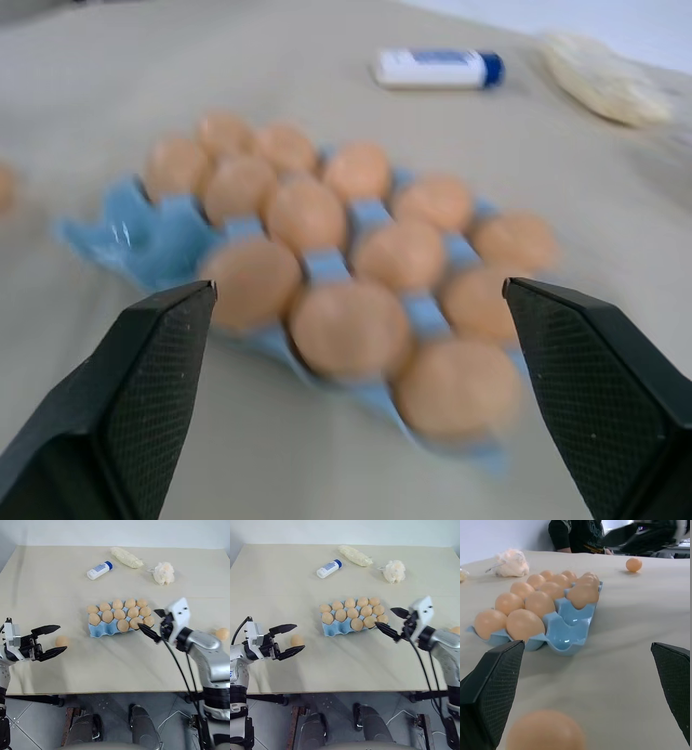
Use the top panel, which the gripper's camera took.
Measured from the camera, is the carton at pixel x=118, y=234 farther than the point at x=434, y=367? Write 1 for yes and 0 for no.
1
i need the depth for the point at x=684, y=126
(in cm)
40 cm.
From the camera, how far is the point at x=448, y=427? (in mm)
164 mm.
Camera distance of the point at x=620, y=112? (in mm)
417 mm.
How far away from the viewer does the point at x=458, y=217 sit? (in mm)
241 mm.
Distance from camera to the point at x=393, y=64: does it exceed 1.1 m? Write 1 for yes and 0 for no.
0
